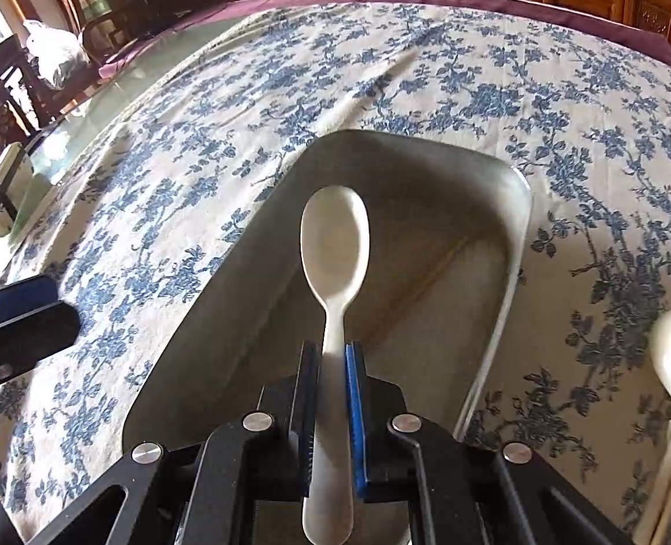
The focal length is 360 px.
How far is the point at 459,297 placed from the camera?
0.602 feet

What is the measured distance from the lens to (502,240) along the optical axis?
0.617 ft

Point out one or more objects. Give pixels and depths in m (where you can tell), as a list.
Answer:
- grey metal tray [502,281]
- white spoon [335,246]: 0.153 m
- box [3,194]

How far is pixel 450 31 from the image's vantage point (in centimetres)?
36.3

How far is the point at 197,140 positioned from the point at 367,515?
34.4cm

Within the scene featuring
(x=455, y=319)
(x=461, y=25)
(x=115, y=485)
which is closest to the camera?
(x=115, y=485)

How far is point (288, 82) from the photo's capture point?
1.144 ft

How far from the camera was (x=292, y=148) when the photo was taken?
277 mm

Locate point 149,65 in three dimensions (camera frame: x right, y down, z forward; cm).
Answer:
(-36.7, -40.7, 54.7)

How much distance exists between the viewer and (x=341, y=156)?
0.20 metres

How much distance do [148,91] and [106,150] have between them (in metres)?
0.17

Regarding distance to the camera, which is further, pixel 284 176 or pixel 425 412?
pixel 284 176

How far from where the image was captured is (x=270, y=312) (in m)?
0.20

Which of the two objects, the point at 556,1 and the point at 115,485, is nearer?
the point at 115,485

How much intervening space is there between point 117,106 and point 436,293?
0.57m

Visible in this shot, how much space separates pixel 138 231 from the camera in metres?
0.27

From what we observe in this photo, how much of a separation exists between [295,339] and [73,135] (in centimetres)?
58.4

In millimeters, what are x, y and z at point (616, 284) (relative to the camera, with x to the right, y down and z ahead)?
(168, 8, 165)
